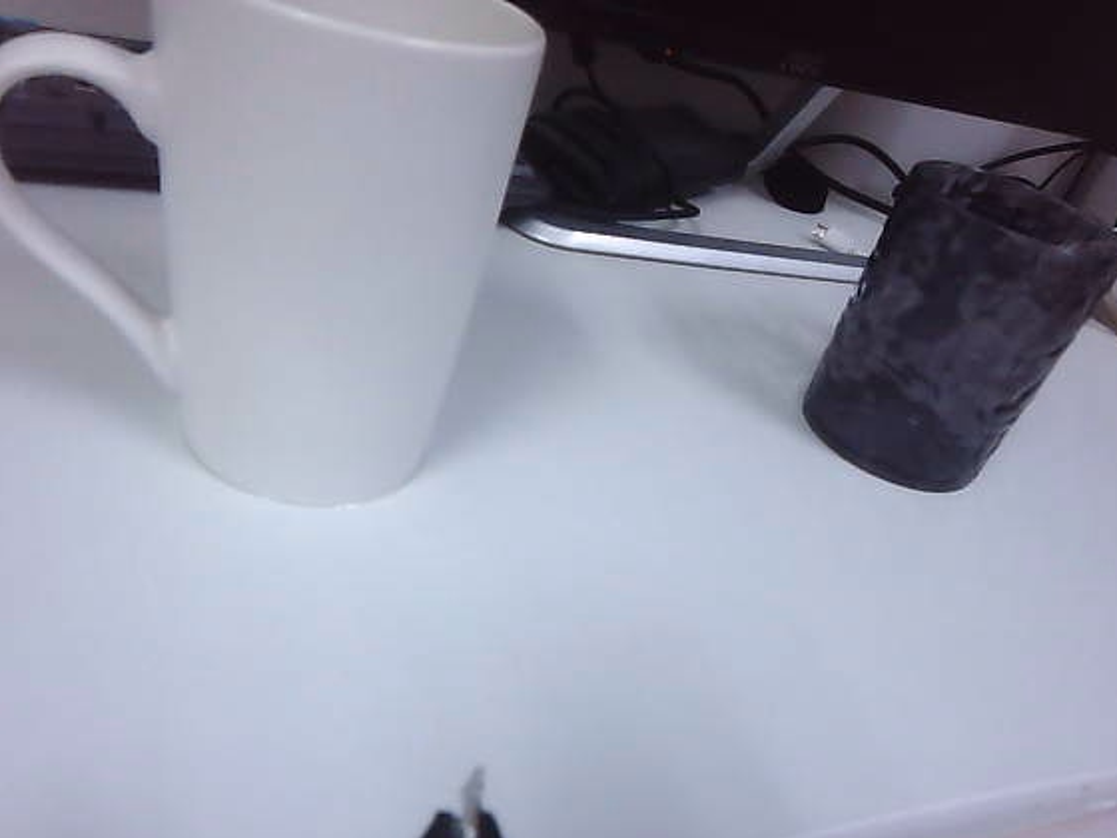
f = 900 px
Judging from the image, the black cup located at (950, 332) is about 11.6 cm long.
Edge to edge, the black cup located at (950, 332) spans 7.1 cm.
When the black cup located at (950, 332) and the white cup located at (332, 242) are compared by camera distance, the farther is the black cup.
